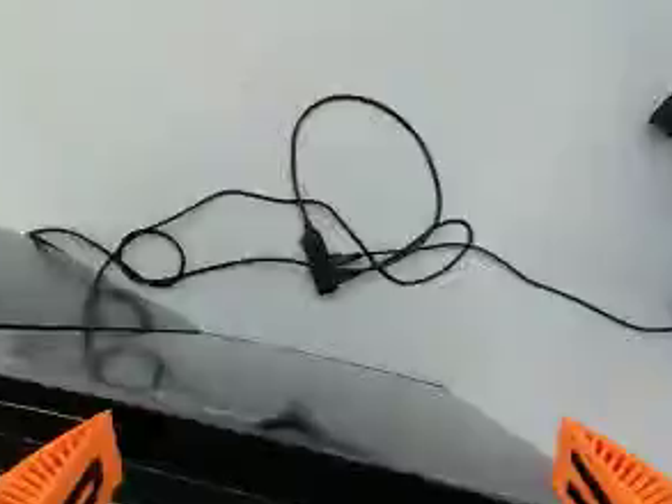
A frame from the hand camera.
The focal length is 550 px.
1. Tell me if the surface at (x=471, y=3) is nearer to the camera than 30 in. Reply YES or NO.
NO
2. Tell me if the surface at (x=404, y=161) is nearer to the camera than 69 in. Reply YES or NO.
YES
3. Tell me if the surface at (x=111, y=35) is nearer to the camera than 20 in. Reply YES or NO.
NO
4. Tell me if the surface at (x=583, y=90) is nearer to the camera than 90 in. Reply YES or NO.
YES
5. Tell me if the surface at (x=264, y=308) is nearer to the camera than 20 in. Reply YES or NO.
NO
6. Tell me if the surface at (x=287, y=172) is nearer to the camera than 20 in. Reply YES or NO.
NO
